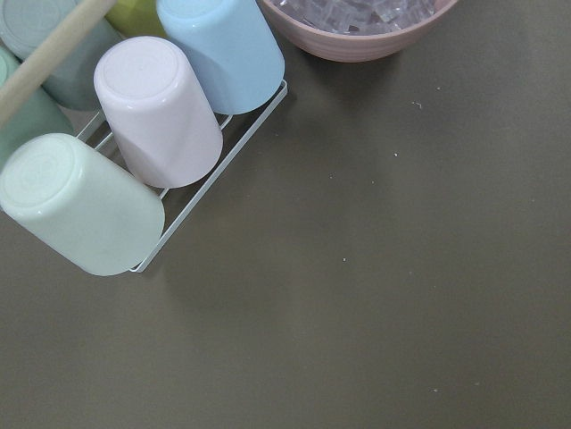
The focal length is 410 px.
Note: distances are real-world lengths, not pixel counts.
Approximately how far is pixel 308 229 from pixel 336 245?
30 mm

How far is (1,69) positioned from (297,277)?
265 mm

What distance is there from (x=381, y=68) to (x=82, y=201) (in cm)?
30.2

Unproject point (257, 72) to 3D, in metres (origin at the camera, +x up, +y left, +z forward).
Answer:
(0.103, 0.020, 0.297)

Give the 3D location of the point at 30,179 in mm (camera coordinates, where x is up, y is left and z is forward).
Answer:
(21, 144, 233)

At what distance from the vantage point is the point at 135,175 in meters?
0.30

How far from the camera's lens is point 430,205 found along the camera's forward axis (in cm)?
38.1

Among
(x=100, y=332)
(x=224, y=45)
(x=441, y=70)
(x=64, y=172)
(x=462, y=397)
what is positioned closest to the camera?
(x=64, y=172)

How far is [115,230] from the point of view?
26.4 centimetres

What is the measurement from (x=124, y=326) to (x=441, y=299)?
0.930ft

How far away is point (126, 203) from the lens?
266mm

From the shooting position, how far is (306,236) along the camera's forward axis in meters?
0.38

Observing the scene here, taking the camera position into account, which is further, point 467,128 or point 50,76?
point 467,128

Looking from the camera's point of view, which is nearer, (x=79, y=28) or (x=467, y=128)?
(x=79, y=28)

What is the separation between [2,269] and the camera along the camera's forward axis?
389 mm

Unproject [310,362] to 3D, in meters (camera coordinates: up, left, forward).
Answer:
(-0.126, -0.022, 0.361)

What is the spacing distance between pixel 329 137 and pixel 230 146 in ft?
0.31

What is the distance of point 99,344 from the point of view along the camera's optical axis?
0.37 m

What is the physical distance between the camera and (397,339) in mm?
361

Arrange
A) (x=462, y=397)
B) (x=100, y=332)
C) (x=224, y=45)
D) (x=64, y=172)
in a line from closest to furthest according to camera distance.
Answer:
(x=64, y=172) → (x=224, y=45) → (x=462, y=397) → (x=100, y=332)

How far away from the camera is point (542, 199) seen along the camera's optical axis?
37.7 centimetres

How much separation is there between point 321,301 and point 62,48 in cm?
27.0

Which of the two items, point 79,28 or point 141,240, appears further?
point 141,240
